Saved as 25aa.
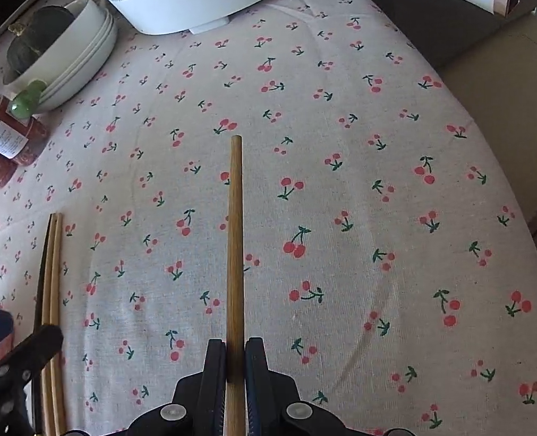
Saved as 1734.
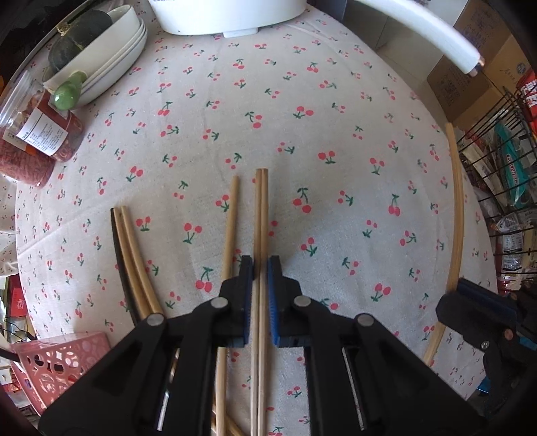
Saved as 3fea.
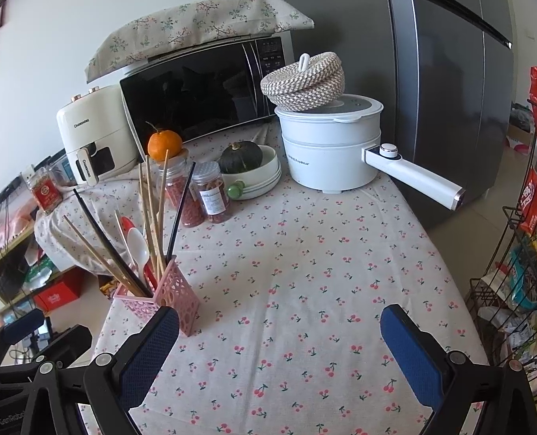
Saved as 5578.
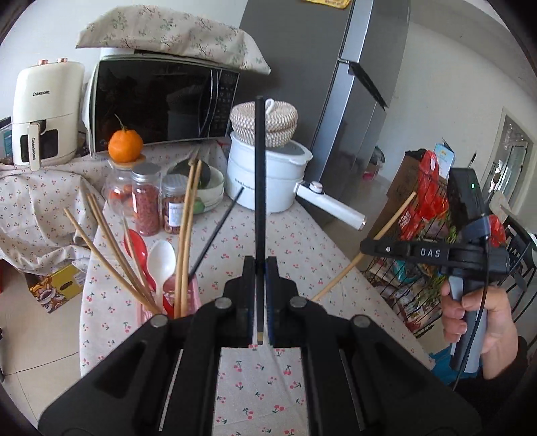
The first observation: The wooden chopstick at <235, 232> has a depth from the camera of 140mm.
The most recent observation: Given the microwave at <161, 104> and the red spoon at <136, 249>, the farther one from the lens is the microwave.
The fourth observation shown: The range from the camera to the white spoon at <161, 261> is 218mm.
